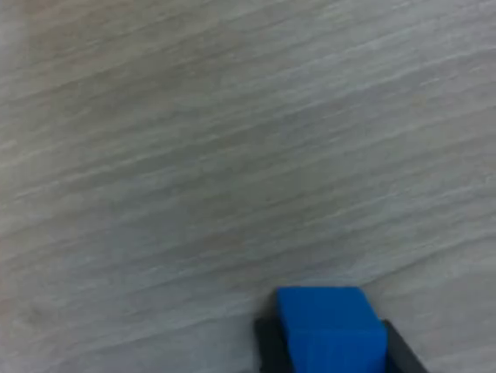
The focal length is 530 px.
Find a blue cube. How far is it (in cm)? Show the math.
Position in the image: (336, 334)
Endpoints: (284, 330), (385, 330)
Size in pixels = 385 − 284 = 101 px
Real size ≈ 2.6 cm
Depth = focal length × real size / size in pixels = 530 × 2.6 / 101 = 13.6 cm
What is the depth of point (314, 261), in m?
0.161
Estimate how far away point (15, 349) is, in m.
0.172
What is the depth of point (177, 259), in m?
0.163
